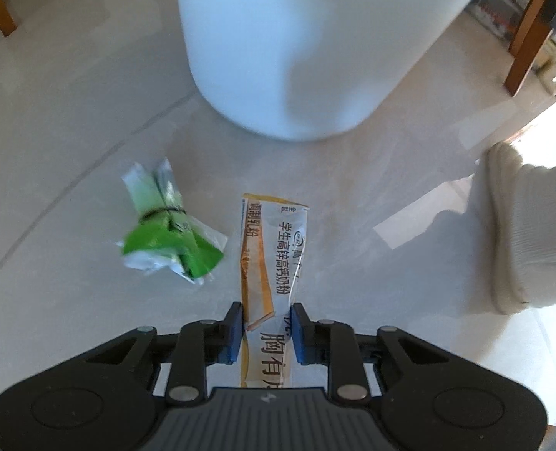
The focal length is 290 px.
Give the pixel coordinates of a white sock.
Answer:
[521,229]

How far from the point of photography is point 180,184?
0.241m

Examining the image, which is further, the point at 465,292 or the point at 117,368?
the point at 465,292

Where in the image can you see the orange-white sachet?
[271, 252]

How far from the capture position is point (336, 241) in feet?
0.830

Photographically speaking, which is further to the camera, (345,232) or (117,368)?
(345,232)

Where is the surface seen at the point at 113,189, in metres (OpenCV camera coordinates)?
(-0.149, -0.034, 0.229)

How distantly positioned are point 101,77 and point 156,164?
6.35 inches

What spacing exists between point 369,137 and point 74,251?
31.5cm

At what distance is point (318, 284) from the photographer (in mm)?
240

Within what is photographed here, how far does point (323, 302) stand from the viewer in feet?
0.778

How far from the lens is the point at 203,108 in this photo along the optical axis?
268 millimetres

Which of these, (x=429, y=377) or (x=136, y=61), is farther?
(x=136, y=61)

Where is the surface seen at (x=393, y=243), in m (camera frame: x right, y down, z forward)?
(0.113, 0.017, 0.264)

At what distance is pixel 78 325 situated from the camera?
0.626 ft

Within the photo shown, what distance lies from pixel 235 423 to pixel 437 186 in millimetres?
326

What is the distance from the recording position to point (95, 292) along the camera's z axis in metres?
0.202

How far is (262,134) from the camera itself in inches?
10.19

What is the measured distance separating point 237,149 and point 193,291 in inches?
5.29
